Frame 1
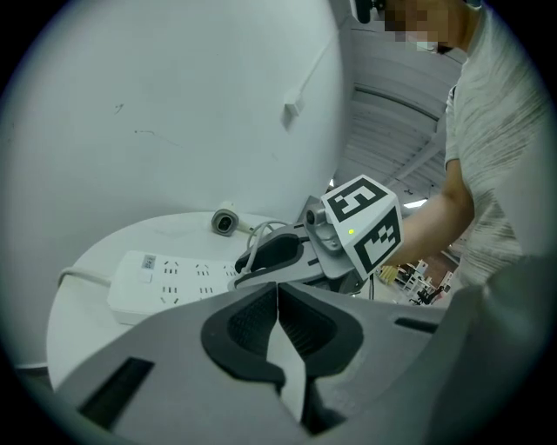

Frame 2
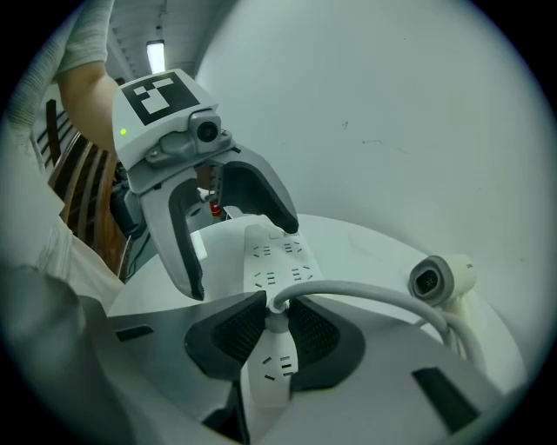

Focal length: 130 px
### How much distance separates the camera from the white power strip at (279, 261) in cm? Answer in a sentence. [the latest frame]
The camera sees the white power strip at (279, 261) at a depth of 16.0 cm.

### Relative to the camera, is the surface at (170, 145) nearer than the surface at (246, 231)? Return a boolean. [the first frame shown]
True

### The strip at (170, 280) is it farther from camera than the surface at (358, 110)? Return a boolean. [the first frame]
False

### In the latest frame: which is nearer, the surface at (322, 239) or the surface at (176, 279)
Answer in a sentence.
Comparing how far the surface at (322, 239) and the surface at (176, 279) are from the camera, the nearer is the surface at (176, 279).

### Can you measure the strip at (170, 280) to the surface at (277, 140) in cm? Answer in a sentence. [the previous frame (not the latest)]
The strip at (170, 280) and the surface at (277, 140) sit about 66.8 cm from each other.

